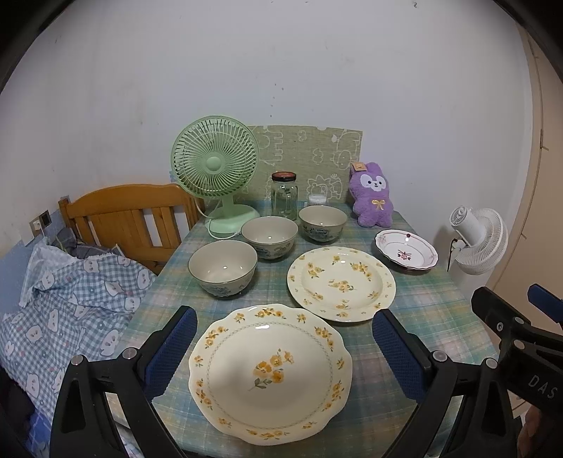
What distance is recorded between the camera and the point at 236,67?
500 millimetres

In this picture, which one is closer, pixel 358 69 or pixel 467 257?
pixel 358 69

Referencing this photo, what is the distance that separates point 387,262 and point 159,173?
2.688 feet

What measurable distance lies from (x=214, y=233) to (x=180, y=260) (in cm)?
14.0

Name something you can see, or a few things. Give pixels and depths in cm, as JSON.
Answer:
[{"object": "mint-green desk fan", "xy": [215, 166], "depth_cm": 44.9}, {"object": "red motif", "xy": [406, 250], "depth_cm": 50.5}, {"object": "green plaid tablecloth", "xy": [415, 310], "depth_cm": 34.6}, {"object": "purple plush rabbit", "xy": [373, 199], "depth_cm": 60.2}, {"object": "dark lid", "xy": [284, 177], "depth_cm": 57.7}]

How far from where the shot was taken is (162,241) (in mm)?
835

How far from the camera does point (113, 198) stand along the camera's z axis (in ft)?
2.318

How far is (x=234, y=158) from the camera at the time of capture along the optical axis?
456 mm

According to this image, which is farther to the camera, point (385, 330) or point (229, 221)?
point (229, 221)

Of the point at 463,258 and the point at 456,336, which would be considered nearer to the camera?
the point at 456,336

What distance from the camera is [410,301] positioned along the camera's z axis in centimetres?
36.7

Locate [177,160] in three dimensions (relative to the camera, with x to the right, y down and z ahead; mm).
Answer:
(-251, -202, 440)

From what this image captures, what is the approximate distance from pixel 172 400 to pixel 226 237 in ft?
1.423

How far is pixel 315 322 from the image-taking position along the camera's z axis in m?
0.306

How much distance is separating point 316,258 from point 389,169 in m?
0.485

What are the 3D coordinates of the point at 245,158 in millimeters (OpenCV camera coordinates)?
(-88, -201, 467)

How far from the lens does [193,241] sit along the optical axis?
557mm

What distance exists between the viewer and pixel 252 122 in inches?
24.04
